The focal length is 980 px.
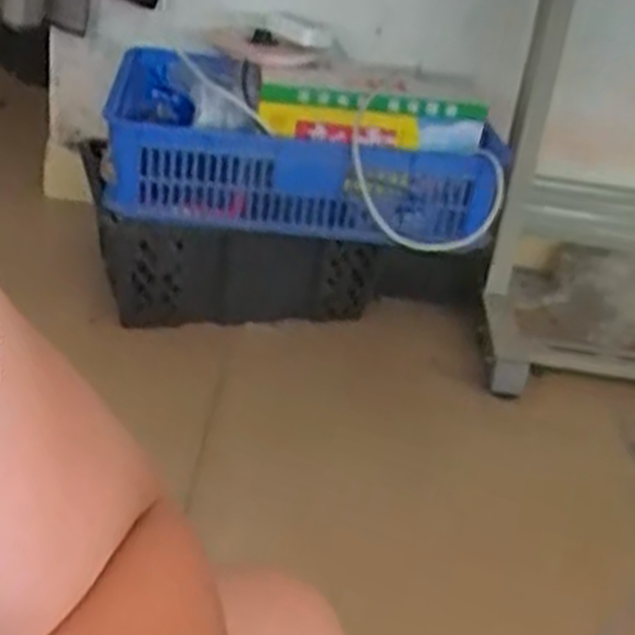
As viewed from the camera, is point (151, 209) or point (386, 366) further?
point (386, 366)

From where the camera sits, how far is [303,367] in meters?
1.660

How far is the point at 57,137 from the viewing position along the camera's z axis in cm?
177.0

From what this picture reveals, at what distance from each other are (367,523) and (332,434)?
160mm

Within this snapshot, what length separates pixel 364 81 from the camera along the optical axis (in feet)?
4.827

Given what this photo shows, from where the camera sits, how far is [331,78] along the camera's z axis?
59.23 inches

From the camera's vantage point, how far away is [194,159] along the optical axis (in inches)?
52.43

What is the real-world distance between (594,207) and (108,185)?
874mm

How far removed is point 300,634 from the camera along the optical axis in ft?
1.672

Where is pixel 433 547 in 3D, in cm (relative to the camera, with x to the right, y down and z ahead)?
(18.9, 37.5, 160.8)

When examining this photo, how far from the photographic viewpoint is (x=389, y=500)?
1.638m

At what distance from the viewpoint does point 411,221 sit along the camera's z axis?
1.446 m

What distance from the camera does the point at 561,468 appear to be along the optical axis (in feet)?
4.877

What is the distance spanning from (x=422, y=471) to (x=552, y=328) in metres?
0.393

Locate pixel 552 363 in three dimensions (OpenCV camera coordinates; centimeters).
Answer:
(38.2, 7.4, 160.9)

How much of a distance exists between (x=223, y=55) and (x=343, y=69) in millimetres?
187

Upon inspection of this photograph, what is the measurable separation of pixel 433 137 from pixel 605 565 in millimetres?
674

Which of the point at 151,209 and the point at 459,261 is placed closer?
the point at 151,209

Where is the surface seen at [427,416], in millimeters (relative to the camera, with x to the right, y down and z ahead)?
(177, 160, 1589)

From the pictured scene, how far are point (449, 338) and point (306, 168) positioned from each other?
0.395 meters
